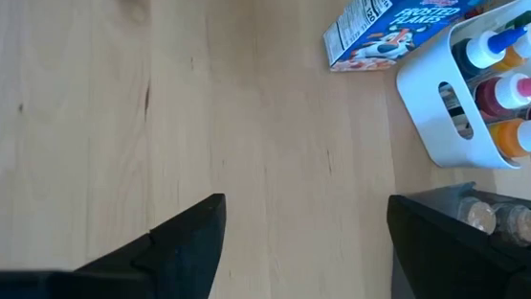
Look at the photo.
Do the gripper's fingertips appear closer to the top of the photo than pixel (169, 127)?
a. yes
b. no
b
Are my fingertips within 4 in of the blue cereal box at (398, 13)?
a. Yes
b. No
b
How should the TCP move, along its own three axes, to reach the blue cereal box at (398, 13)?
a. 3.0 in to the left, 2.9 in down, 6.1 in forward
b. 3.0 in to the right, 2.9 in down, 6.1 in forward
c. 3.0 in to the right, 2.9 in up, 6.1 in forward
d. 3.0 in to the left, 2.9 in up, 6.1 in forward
c
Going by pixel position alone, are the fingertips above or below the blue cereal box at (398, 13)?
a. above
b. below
b
